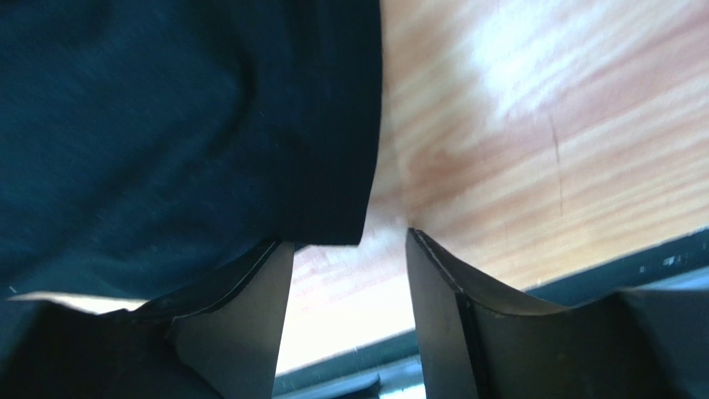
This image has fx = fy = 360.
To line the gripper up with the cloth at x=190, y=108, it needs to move 61 mm left.
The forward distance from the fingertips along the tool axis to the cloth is 32 mm.
